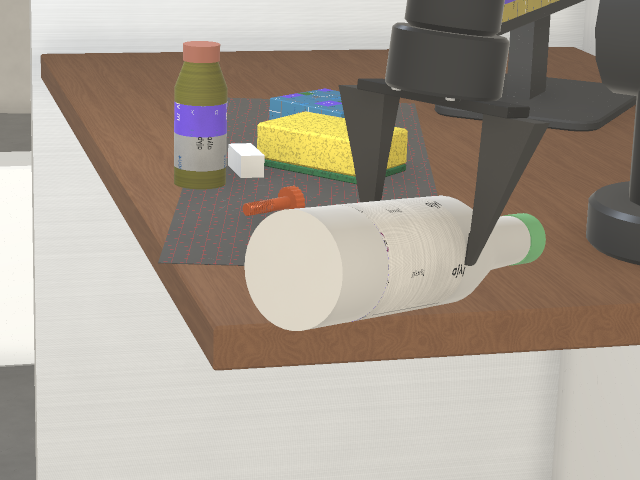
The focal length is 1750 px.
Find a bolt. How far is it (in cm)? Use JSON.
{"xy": [283, 202], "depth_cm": 132.7}
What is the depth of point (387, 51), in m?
2.099
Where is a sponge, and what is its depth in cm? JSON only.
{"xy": [319, 146], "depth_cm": 146.2}
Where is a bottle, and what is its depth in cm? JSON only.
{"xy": [375, 259], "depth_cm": 86.4}
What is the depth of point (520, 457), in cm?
231.5
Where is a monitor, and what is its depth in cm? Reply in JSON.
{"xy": [539, 90], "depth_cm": 180.7}
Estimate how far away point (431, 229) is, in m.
0.912
